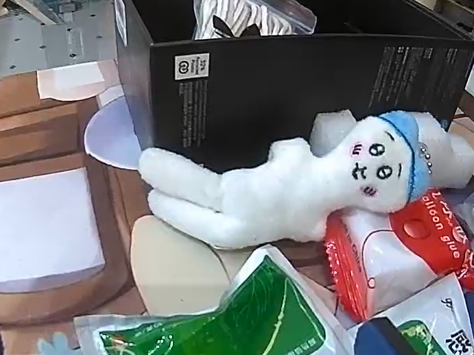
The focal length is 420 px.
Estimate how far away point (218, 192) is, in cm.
15.7
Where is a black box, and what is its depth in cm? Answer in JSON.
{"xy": [215, 103], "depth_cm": 16.0}
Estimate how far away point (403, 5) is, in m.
0.22
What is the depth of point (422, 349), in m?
0.12
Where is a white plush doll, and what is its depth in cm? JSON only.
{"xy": [382, 165], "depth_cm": 14.2}
